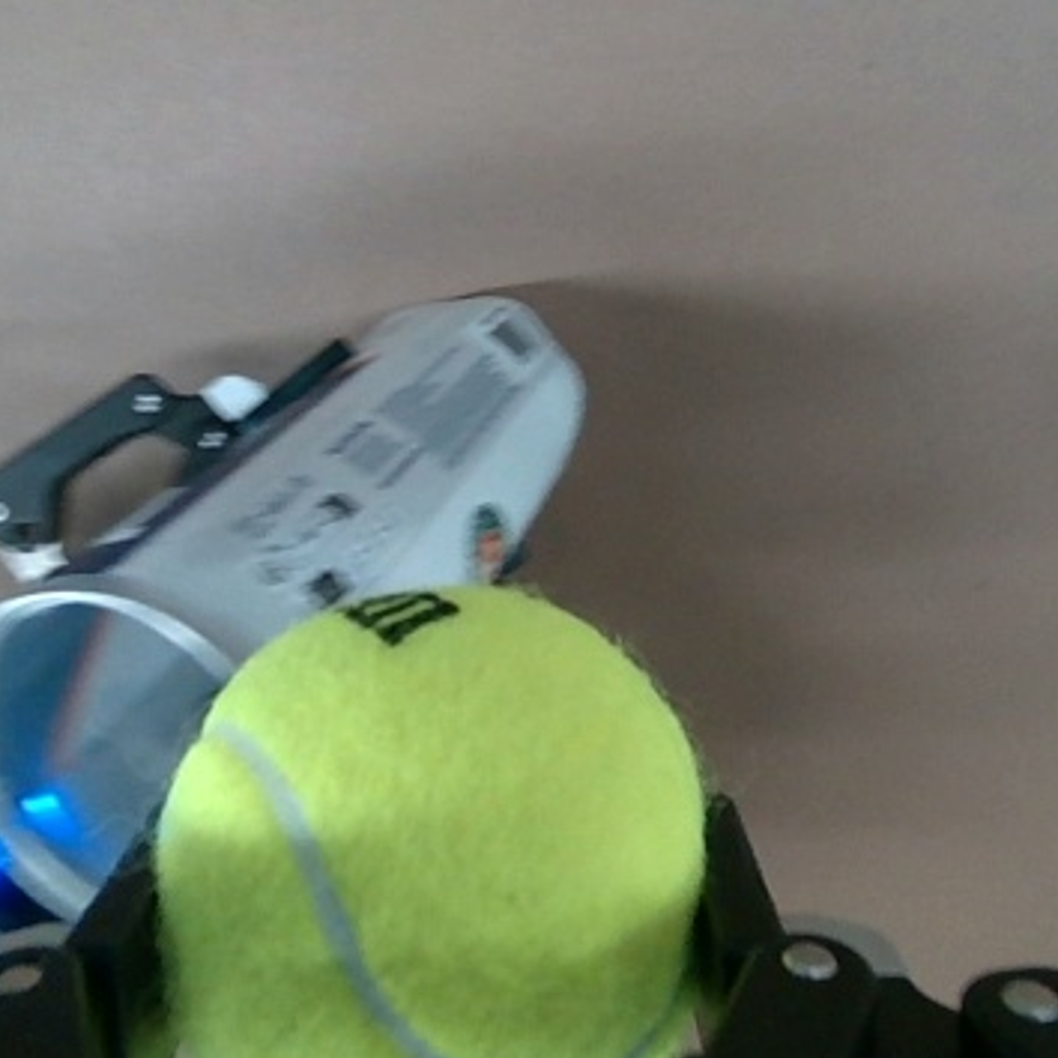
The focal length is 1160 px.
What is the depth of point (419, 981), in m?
0.119
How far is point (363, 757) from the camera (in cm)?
12.5
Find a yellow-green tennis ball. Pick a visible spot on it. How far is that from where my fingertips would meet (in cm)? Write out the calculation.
Where the fingertips would meet: pixel (444, 844), depth ≈ 16.4 cm
Yellow-green tennis ball: pixel (431, 853), depth ≈ 12.1 cm
Ahead = object depth - fingertip depth = 12.1 - 16.4 = -4.3 cm
Right of the fingertips ≈ 0.1 cm
Down from the fingertips ≈ -1.4 cm
Straight-line distance = √(ahead² + right² + down²) = √((-4.3)² + 0.1² + (-1.4)²) = 4.5 cm
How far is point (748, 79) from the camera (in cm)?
34.0
